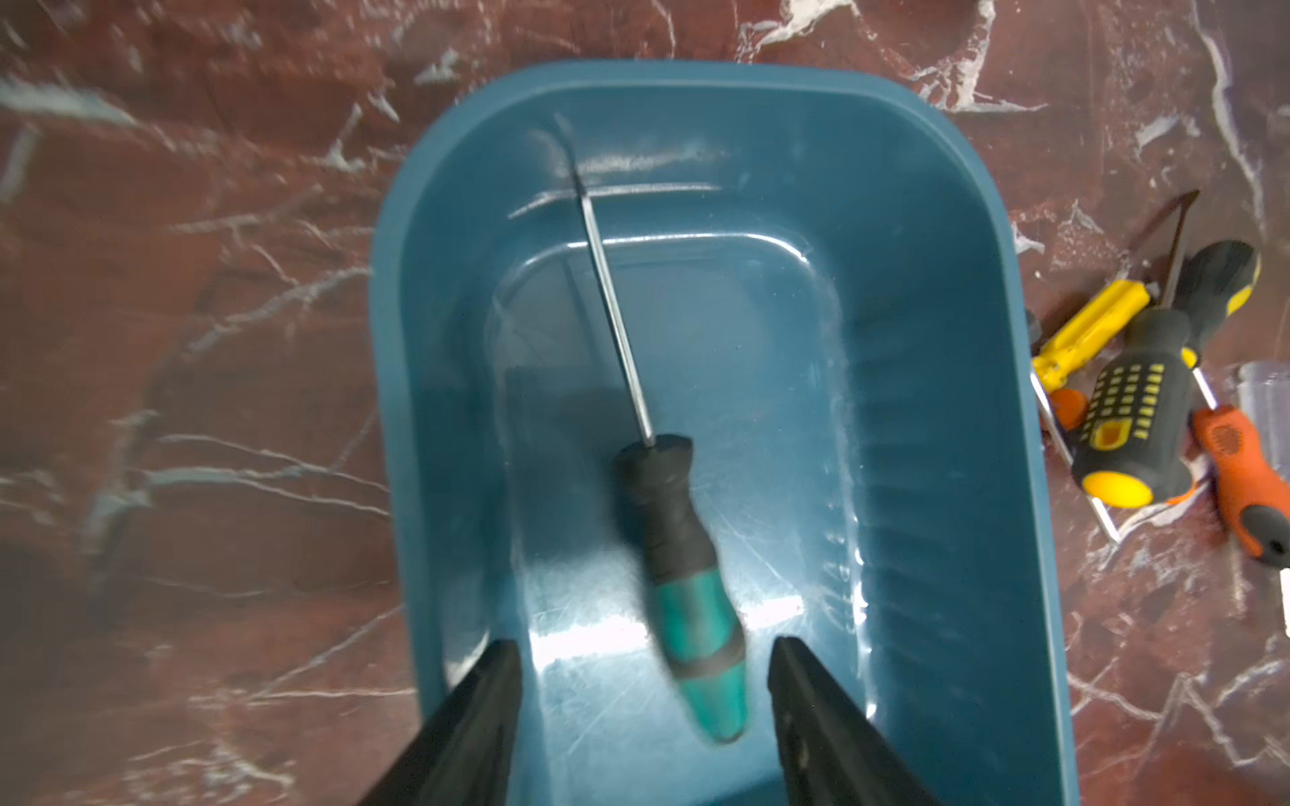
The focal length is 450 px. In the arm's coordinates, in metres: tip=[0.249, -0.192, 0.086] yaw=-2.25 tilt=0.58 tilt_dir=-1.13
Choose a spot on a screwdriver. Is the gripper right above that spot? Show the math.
Screwdriver: pixel (668, 516)
Going straight down, the gripper lands at: (593, 565)
Error right in the image ≈ 0.020 m
Error up in the image ≈ 0.019 m
Image right, in the arm's axes = (cos(yaw), sin(yaw)) = (cos(-2.25), sin(-2.25)) = (-0.628, -0.778)
Image up, in the arm's axes = (-sin(yaw), cos(yaw)) = (0.778, -0.628)
Move = error right × image right + error up × image up = 0.020 × (-0.628, -0.778) + 0.019 × (0.778, -0.628) = (0.002, -0.027) m
Target = tip + move = (0.249, -0.192) + (0.002, -0.027) = (0.251, -0.219) m
Distance to move = √(0.002² + (-0.027)²) = 0.027 m
Lined up (within 0.02 m)? 0.027 ≥ 0.02, so no
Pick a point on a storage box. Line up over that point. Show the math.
Storage box: pixel (942, 420)
Going straight down, the gripper lands at: (593, 565)
Error right in the image ≈ 0.109 m
Error up in the image ≈ 0.047 m
Image right, in the arm's axes = (cos(yaw), sin(yaw)) = (cos(-2.25), sin(-2.25)) = (-0.628, -0.778)
Image up, in the arm's axes = (-sin(yaw), cos(yaw)) = (0.778, -0.628)
Move = error right × image right + error up × image up = 0.109 × (-0.628, -0.778) + 0.047 × (0.778, -0.628) = (-0.032, -0.114) m
Target = tip + move = (0.249, -0.192) + (-0.032, -0.114) = (0.217, -0.306) m
Distance to move = √((-0.032)² + (-0.114)²) = 0.118 m
Already lined up (within 0.02 m)? 0.118 ≥ 0.02, so no
